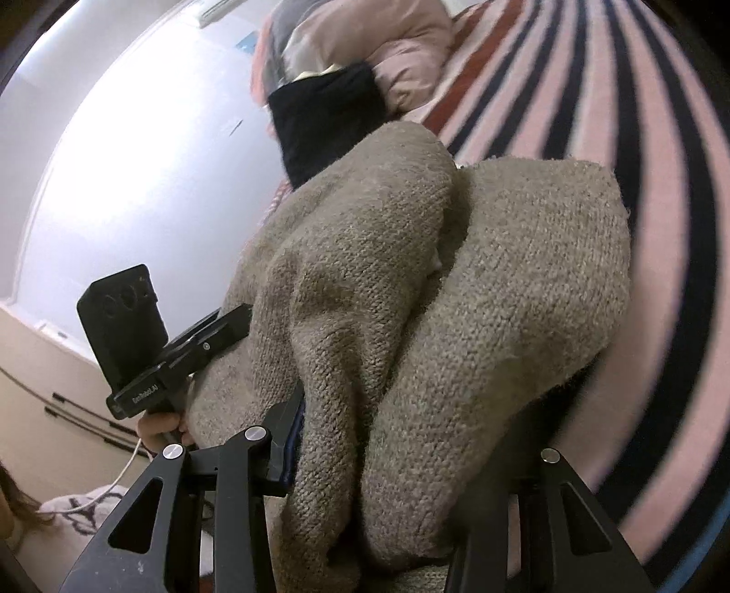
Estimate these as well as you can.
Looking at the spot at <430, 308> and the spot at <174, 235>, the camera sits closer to the spot at <430, 308>.
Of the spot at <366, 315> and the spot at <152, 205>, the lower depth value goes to the spot at <366, 315>.
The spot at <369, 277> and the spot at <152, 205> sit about 230cm from each other.
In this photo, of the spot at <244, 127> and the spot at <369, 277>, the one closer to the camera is the spot at <369, 277>.
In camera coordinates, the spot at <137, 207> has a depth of 153cm.
